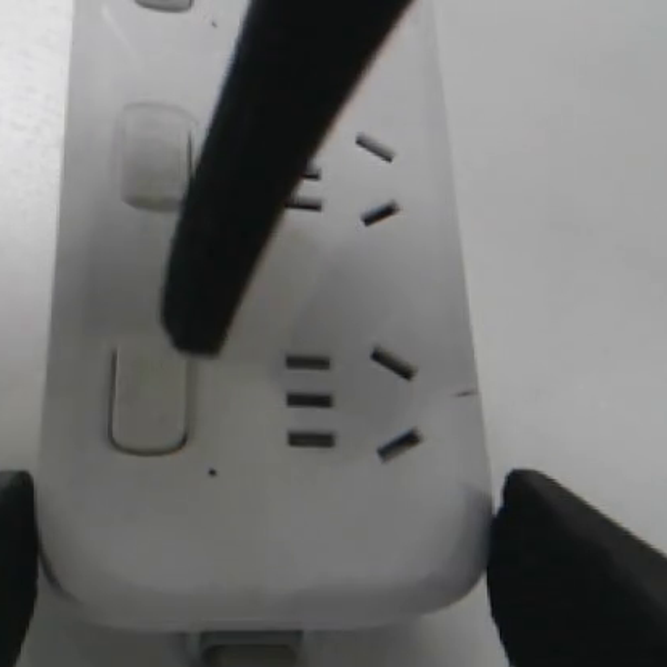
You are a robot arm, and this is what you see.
### If the white power strip started tipping sideways toward the switch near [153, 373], which side of the white power strip, right or left as the camera sees it, would need a brace?
left

### Horizontally in the camera view, the space between the white power strip and the switch lies on which side of the switch, right or left?
right

### If you convert top-origin pixel y to y-up coordinates using y' = height - y, which has the larger y', the white power strip or the switch?
the switch

